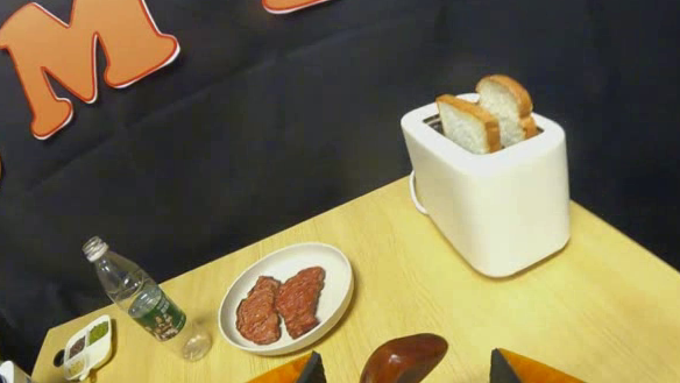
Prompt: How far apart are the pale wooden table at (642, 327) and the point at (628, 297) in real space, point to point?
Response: roughly 4.7 centimetres

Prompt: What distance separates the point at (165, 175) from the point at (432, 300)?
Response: roughly 56.7 centimetres

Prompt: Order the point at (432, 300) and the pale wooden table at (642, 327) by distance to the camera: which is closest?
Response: the pale wooden table at (642, 327)

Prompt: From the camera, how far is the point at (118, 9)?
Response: roughly 51.8 centimetres

